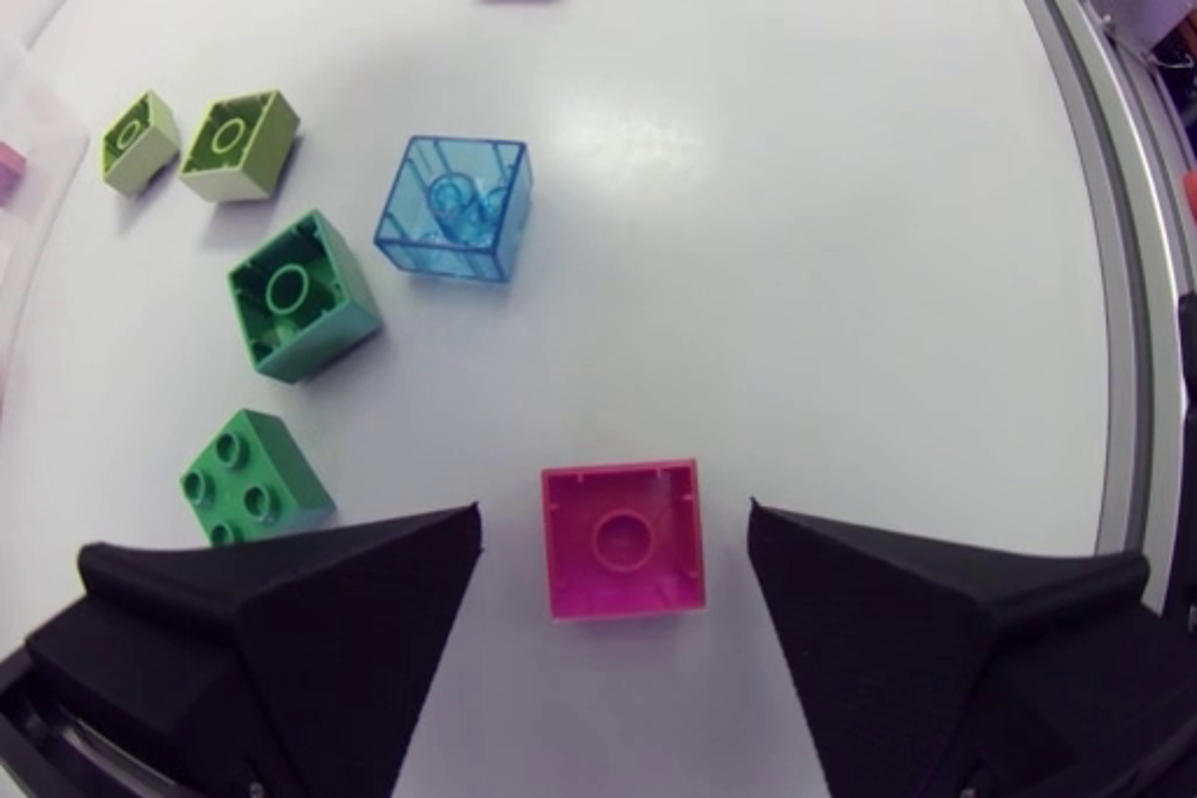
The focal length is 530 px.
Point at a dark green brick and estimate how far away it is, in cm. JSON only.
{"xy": [302, 295], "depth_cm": 11.3}
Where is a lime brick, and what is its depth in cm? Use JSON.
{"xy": [239, 141], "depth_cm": 12.3}
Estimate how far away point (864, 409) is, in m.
0.132
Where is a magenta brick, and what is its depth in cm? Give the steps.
Location: (624, 561)
Endpoints: (546, 546), (699, 536)
Size in the image = sqrt((699 - 546)^2 + (546 - 536)^2) = 153 px
Actual size: about 3.2 cm
Depth = focal length * actual size / size in the image = 530 * 3.2 / 153 = 11.1 cm
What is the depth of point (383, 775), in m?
0.061
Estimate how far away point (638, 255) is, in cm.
13.8
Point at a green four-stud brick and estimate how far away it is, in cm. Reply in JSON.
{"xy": [257, 477], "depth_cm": 10.7}
